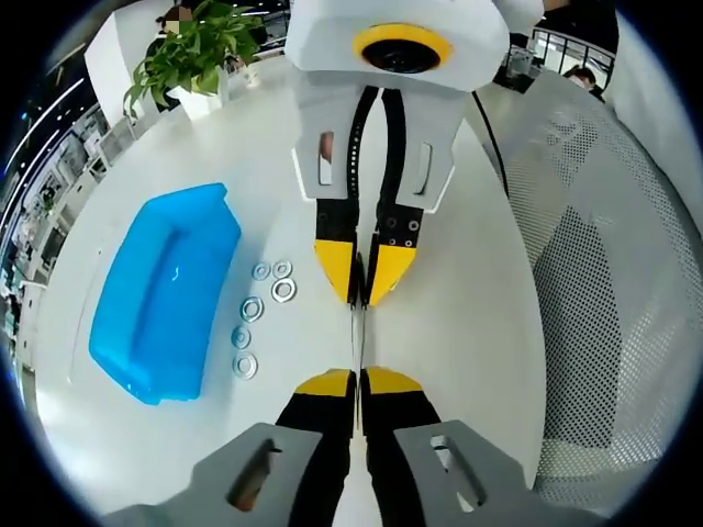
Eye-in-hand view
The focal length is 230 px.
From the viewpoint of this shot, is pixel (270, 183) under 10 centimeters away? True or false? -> false
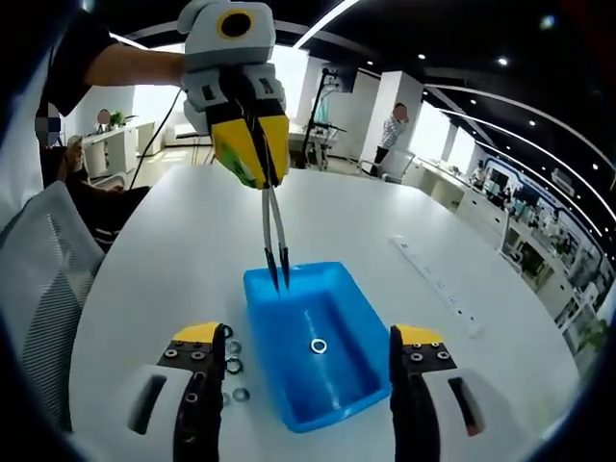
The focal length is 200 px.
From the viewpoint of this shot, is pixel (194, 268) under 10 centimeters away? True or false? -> false
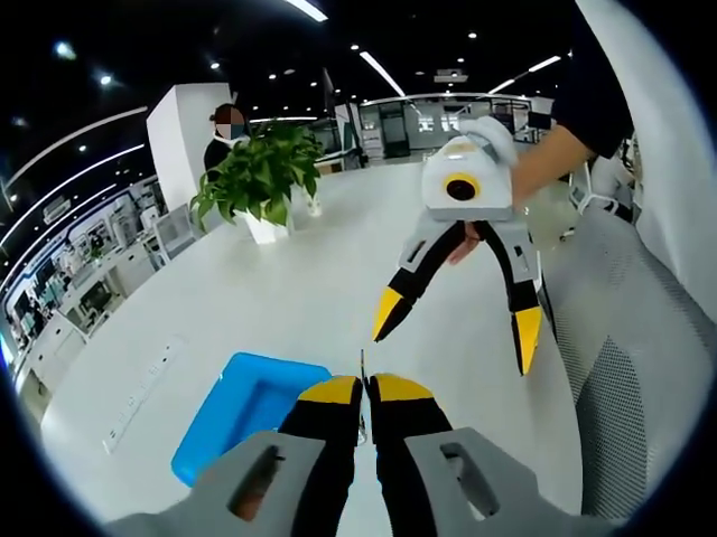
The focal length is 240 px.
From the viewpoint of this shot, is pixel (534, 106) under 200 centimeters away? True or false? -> false
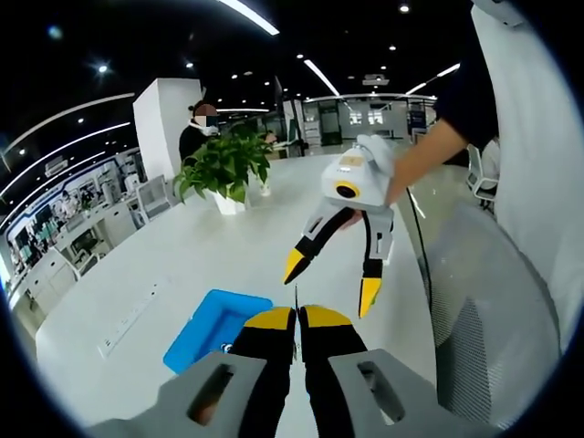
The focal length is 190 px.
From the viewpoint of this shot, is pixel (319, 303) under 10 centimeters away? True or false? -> false
